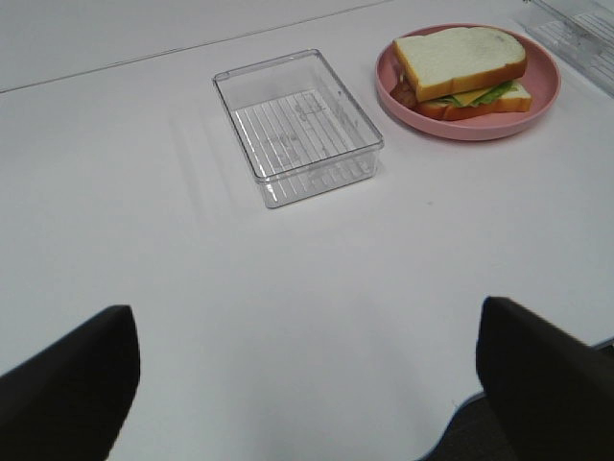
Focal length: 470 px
Depth to the spot at pixel (94, 226), please.
Answer: 47 cm
how far away is the spot at pixel (391, 143) from the camera in this shot
Answer: 53 cm
Who's closer to the camera, the spot at pixel (572, 29) or the spot at pixel (270, 424)?
Answer: the spot at pixel (270, 424)
The spot at pixel (154, 189) — depth?
Answer: 50 cm
What distance is the spot at pixel (393, 349) from the camera at?
Answer: 37 cm
how far the spot at pixel (270, 424) from the spot at pixel (154, 189)
Answer: 27 cm
How far apart are the spot at pixel (572, 29) and the spot at pixel (393, 349) in real space, point to point?
Answer: 47 cm
